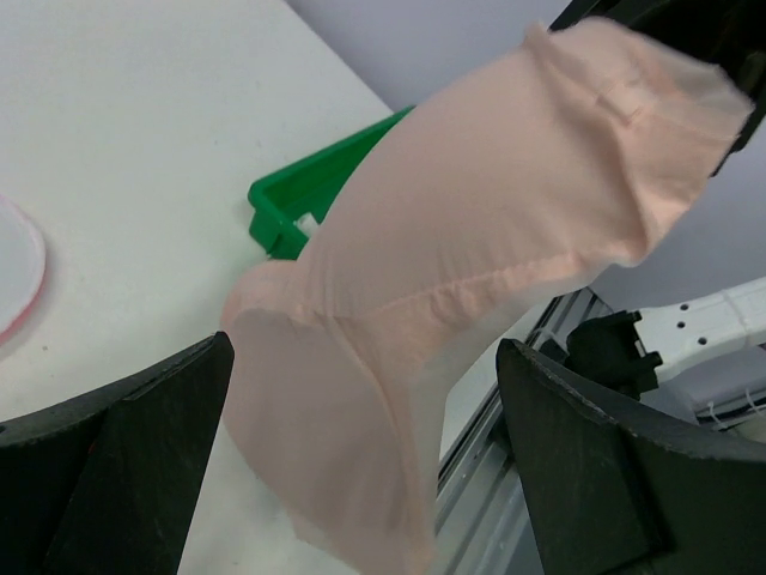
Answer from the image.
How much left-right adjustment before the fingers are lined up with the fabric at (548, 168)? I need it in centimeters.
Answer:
right 4.9 centimeters
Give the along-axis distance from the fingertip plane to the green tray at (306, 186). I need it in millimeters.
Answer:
346 millimeters
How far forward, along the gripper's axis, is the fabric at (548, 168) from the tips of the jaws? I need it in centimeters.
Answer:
2.1 centimeters
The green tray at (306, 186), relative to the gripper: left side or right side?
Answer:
left
